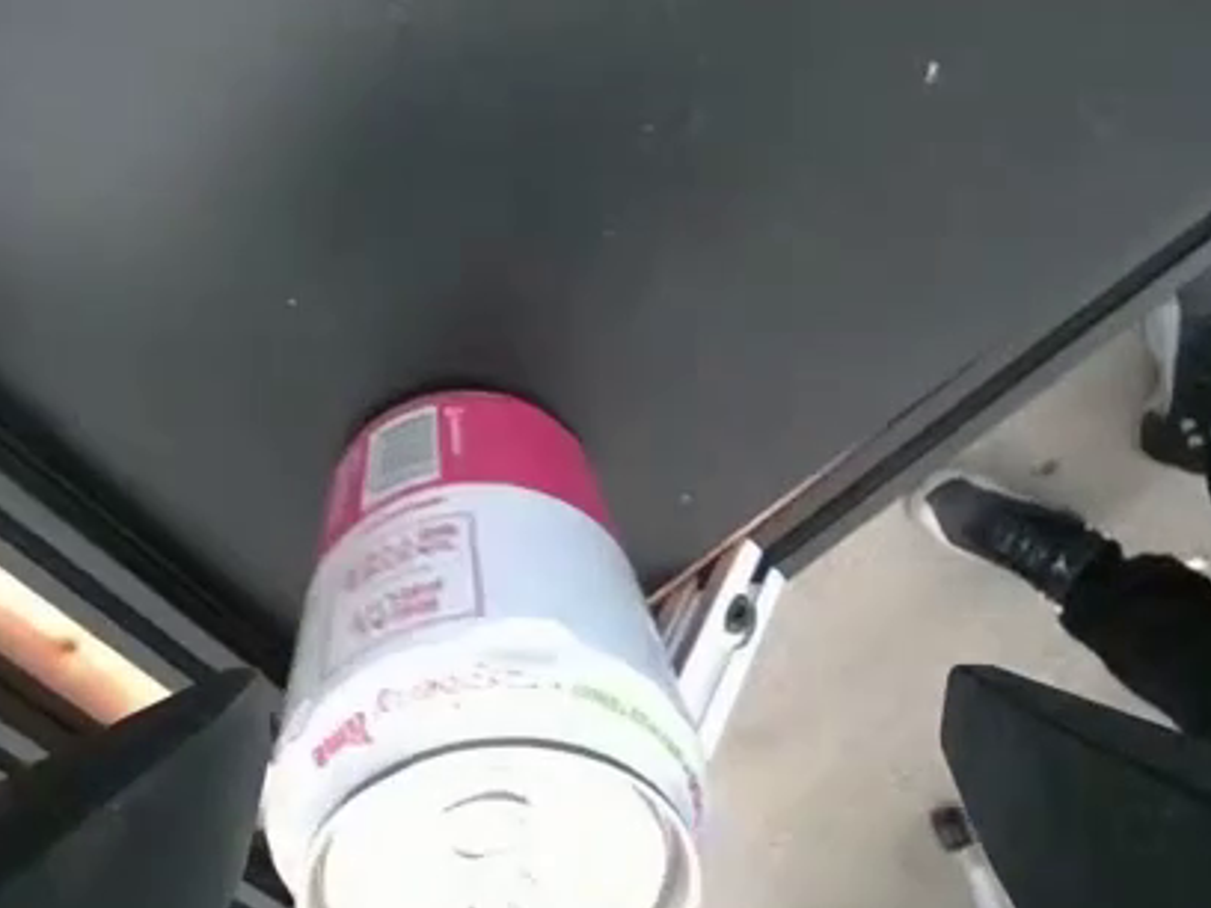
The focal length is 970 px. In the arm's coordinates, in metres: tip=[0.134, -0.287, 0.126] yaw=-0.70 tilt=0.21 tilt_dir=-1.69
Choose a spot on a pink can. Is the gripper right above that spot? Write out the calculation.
Pink can: at (461, 728)
Spot straight below the gripper: (490, 334)
Gap right in the picture ≈ -0.016 m
Gap up in the picture ≈ -0.016 m
Picture right, in the arm's axes = (cos(yaw), sin(yaw)) = (cos(-0.70), sin(-0.70)) = (0.765, -0.644)
Picture up, in the arm's axes = (-sin(yaw), cos(yaw)) = (0.644, 0.765)
Move = gap right · picture right + gap up · picture up = -0.016 · (0.765, -0.644) + (-0.016) · (0.644, 0.765) = (-0.023, -0.002) m
Target = tip + move = (0.134, -0.287) + (-0.023, -0.002) = (0.111, -0.289) m
Distance to move = √((-0.023)² + (-0.002)²) = 0.023 m
Lined up (within 0.02 m)? 0.023 ≥ 0.02, so no
